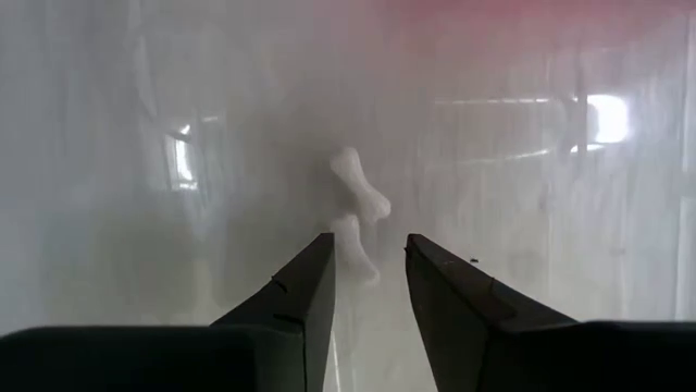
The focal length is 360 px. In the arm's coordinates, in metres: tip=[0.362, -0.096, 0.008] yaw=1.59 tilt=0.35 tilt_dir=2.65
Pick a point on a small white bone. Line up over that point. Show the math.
Small white bone: at (373, 203)
Going straight down, the gripper lands at: (371, 246)
Offset right in the picture ≈ 0.000 m
Offset up in the picture ≈ 0.015 m
Picture right, in the arm's axes = (cos(yaw), sin(yaw)) = (cos(1.59), sin(1.59)) = (-0.019, 1.000)
Picture up, in the arm's axes = (-sin(yaw), cos(yaw)) = (-1.000, -0.019)
Move = offset right × picture right + offset up × picture up = 0.000 × (-0.019, 1.000) + 0.015 × (-1.000, -0.019) = (-0.015, 0.000) m
New position = tip + move = (0.362, -0.096) + (-0.015, 0.000) = (0.347, -0.096) m
Length of the move = √((-0.015)² + 0.000²) = 0.015 m
Lined up before moving (within 0.02 m)? 0.015 < 0.02, so yes
